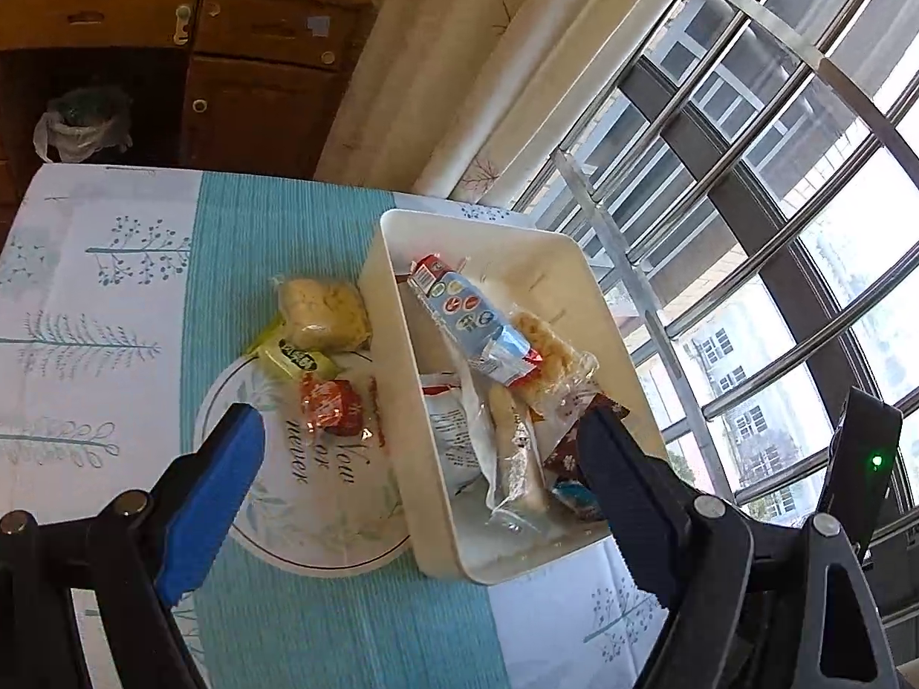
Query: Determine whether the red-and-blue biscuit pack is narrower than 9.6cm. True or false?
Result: True.
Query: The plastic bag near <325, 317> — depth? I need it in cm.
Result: 37.7
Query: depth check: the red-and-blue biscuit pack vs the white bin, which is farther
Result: white bin
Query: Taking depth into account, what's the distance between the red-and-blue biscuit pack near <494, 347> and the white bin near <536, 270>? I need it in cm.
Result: 23.5
